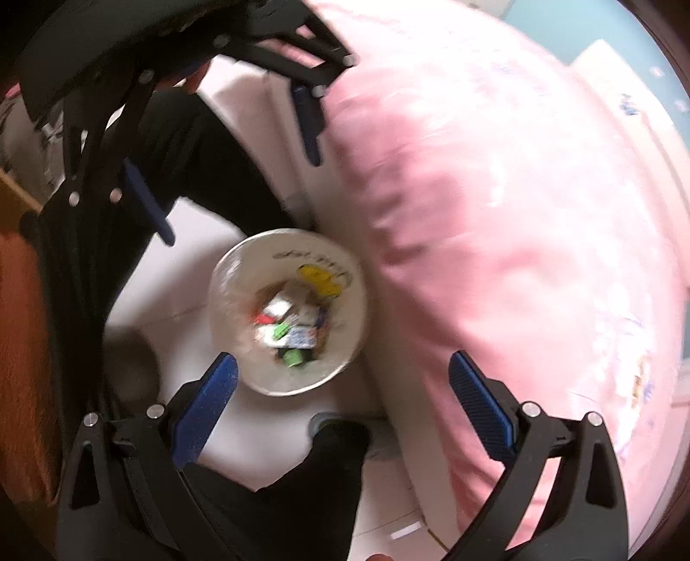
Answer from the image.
How far does the spot at pixel <133, 231> sit from the spot at pixel <395, 146> in mm? Reply in plain English.
Close to 330 millimeters.

hey which is further back, the spot at pixel <418, 256> or the spot at pixel <336, 164>
Reply in plain English.
The spot at pixel <336, 164> is deeper.

The spot at pixel <239, 486> or the spot at pixel <395, 146>, which one's closer? Reply in plain English.
The spot at pixel <395, 146> is nearer.

Which of the spot at pixel <200, 430> and the spot at pixel <133, 231> is the camera farther from? Reply in plain English.
I'd go with the spot at pixel <133, 231>.

How far is the spot at pixel <295, 499> from where the picture was taken in mm? Reply in plain English.
242 millimeters from the camera.

Please compute the straight-line distance between the spot at pixel <200, 430> and the spot at pixel <239, 486>. (in mm) Reply in plain English.
They're about 270 millimeters apart.

